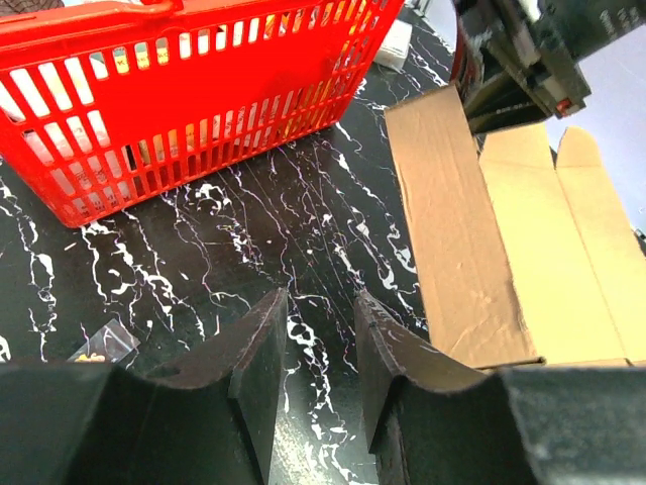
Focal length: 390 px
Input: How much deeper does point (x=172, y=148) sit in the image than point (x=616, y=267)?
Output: 3 inches
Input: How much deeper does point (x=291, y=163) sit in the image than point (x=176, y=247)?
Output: 4 inches
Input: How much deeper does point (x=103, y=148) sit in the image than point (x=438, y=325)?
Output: 5 inches
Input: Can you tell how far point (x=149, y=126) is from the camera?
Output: 14 inches
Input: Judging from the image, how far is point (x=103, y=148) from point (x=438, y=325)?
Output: 12 inches
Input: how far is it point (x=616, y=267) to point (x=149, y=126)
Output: 16 inches
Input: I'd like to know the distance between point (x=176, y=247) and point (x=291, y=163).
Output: 7 inches
